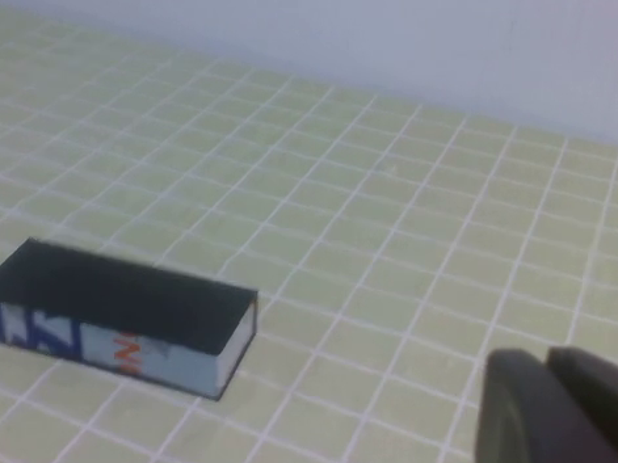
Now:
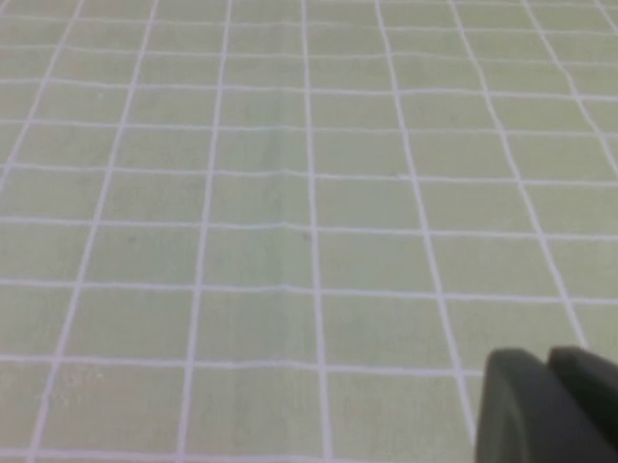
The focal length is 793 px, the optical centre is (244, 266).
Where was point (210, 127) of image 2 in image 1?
hidden
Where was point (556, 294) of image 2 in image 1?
out of view
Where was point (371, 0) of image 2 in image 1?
out of view
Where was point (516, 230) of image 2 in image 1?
out of view
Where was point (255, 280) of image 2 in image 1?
out of view
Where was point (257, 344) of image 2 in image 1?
out of view
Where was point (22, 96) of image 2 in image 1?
[386, 347]
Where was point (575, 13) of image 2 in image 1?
out of view
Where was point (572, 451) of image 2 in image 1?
on the gripper
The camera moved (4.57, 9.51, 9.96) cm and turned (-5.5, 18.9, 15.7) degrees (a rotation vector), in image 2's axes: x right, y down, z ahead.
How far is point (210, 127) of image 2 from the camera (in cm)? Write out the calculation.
Same point in image 1: hidden, so can't triangulate
Estimated depth ≈ 42.4 cm
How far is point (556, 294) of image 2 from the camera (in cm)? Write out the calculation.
Same point in image 1: out of view, so can't triangulate
Estimated depth ≈ 33.0 cm
